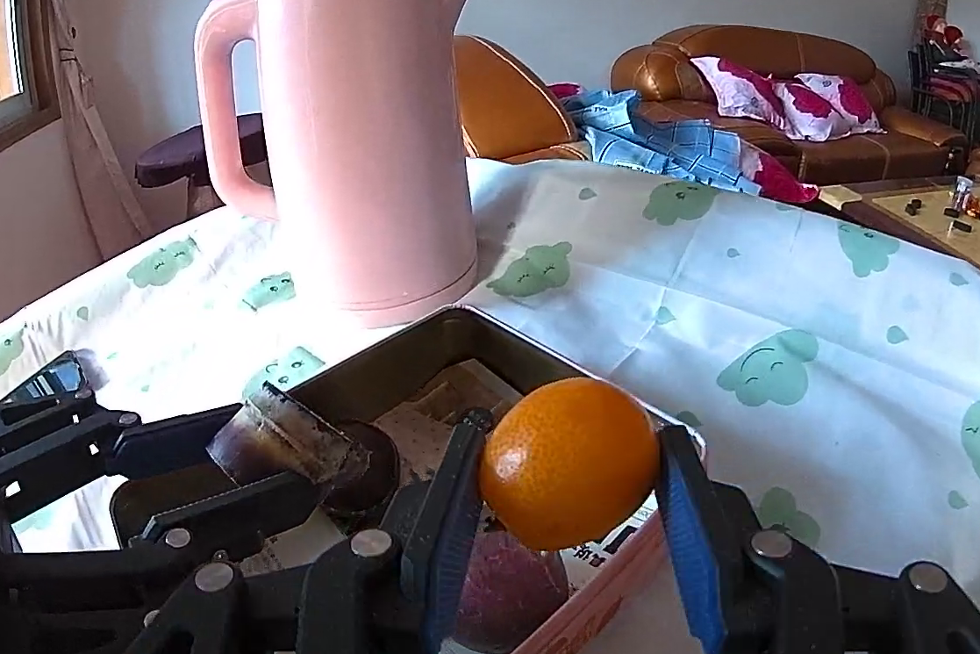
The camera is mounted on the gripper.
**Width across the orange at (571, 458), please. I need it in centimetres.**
Somewhere near 3.7 cm.

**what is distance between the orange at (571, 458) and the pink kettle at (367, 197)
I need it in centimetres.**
roughly 24.7 cm

